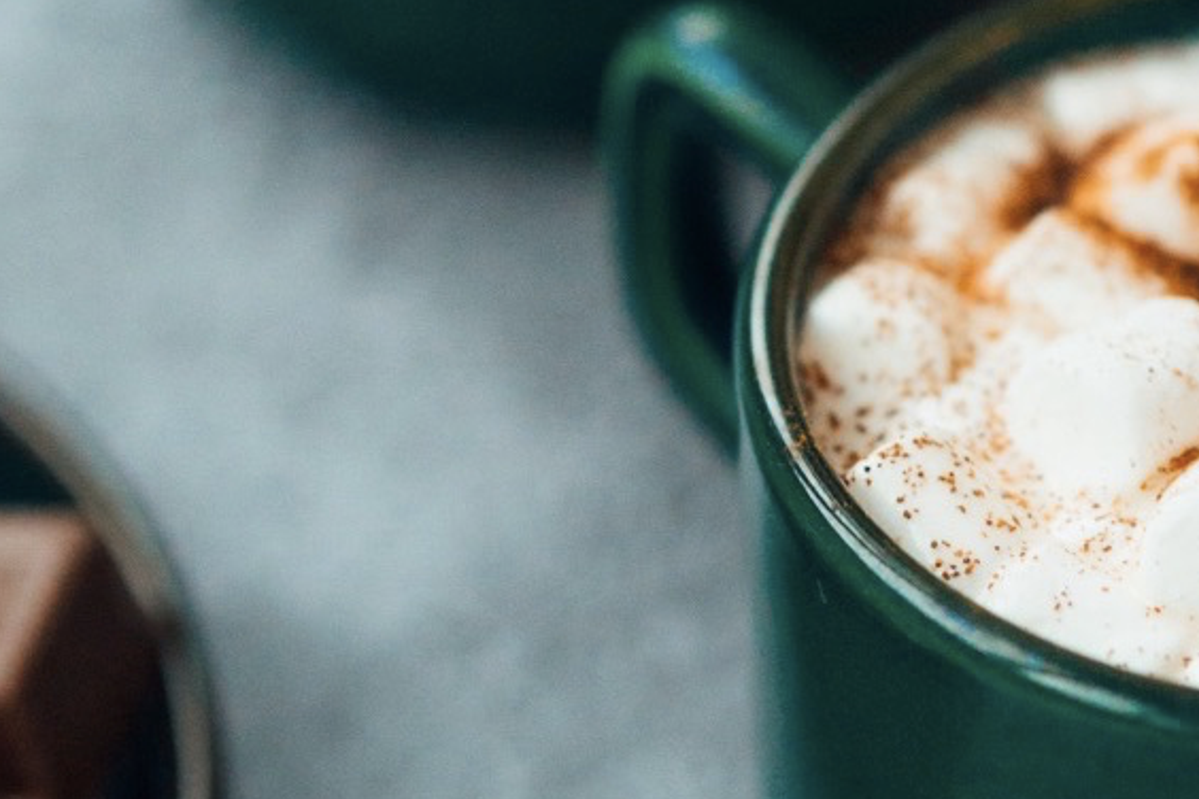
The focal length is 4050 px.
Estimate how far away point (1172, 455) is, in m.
0.274
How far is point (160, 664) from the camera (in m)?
0.334
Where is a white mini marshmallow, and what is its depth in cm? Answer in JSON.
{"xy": [1134, 396], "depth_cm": 27.1}
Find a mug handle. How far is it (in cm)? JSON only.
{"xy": [677, 179], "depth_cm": 32.3}
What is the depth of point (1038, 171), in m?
0.302
